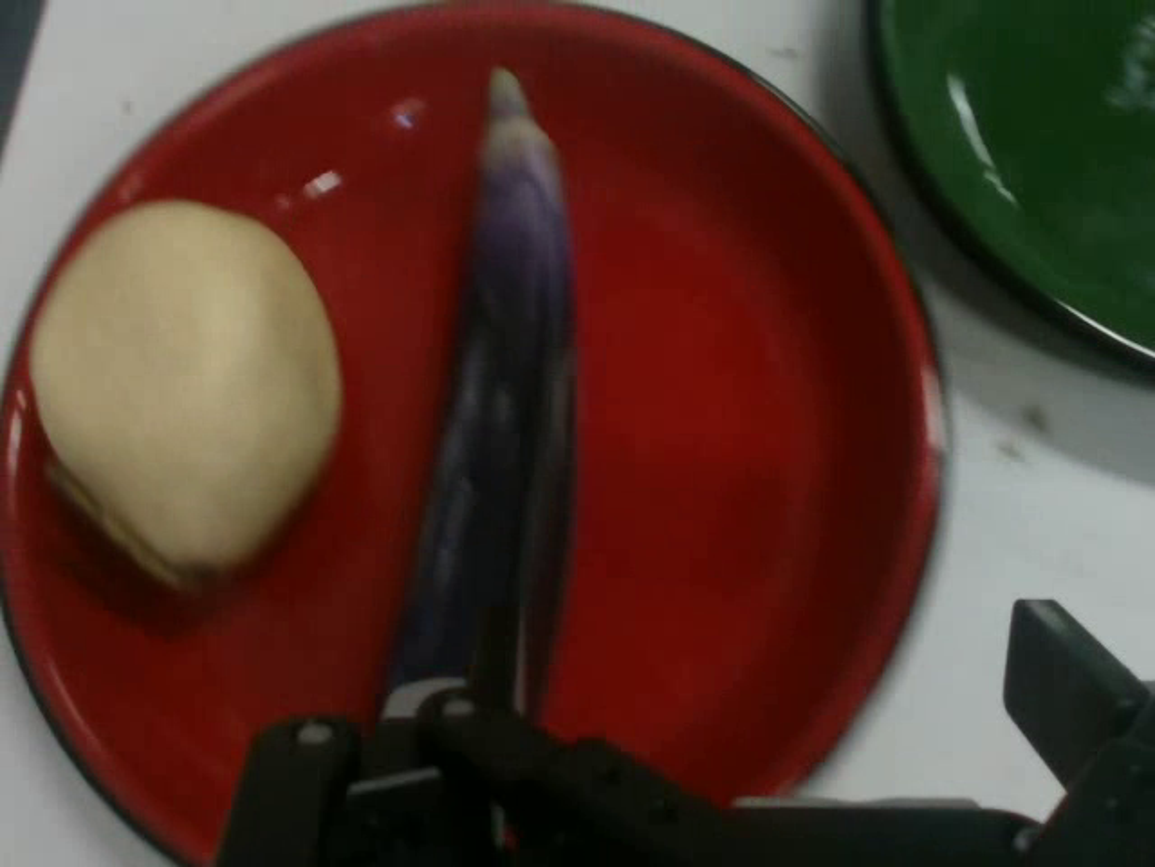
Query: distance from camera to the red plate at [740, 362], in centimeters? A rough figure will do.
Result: 30 centimeters
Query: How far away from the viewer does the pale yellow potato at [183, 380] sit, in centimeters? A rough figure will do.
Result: 27 centimeters
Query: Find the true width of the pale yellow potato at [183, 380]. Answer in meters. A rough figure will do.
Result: 0.09 meters
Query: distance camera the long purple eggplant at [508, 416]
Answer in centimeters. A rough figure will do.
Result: 28 centimeters
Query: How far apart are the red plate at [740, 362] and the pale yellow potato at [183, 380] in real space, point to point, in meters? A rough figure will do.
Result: 0.14 meters
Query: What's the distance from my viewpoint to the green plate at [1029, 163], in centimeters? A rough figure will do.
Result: 30 centimeters
